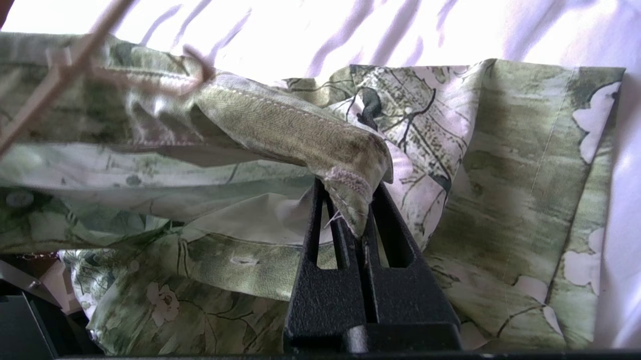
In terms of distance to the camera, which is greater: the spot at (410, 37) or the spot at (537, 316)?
the spot at (410, 37)
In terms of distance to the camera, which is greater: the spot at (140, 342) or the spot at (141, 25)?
the spot at (141, 25)
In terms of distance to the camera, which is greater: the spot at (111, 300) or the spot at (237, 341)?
the spot at (111, 300)
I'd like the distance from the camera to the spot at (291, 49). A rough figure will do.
289 millimeters
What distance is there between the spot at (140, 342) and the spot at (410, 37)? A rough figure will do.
364 millimeters
